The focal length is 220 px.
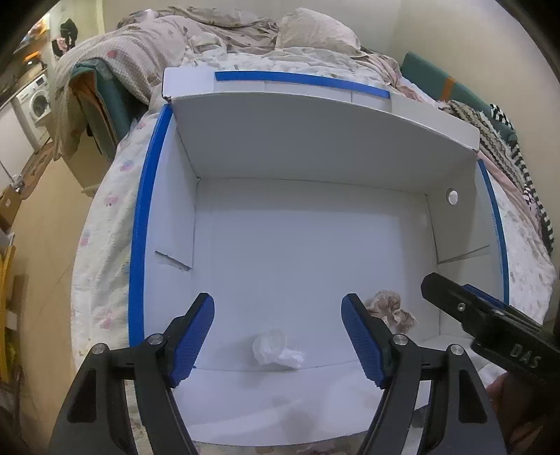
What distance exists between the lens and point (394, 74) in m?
0.696

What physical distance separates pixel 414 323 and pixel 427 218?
0.151 metres

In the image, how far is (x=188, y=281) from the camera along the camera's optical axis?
20.1 centimetres

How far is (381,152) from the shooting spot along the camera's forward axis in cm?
19.3

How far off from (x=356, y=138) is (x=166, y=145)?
16.2 cm

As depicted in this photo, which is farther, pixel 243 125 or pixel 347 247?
pixel 347 247

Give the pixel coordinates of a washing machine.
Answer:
(35, 105)

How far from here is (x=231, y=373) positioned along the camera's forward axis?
0.184 m

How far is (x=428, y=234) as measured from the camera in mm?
256

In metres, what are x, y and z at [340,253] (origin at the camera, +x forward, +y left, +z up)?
(0.234, -0.070, -0.018)

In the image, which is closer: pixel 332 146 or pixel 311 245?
pixel 332 146

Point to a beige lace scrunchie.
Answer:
(389, 310)

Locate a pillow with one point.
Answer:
[312, 32]

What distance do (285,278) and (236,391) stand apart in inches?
5.13

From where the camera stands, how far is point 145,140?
1.010ft

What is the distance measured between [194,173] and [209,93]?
110mm

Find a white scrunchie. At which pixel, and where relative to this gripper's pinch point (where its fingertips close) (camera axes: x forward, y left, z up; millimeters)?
(277, 352), offset (63, 0, -79)

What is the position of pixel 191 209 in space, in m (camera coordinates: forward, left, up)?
(0.216, 0.092, 0.031)

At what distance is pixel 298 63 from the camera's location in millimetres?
596

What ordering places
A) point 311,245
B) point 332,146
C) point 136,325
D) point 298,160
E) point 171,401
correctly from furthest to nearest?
point 311,245, point 298,160, point 332,146, point 136,325, point 171,401

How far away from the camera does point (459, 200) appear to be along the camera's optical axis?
8.14 inches
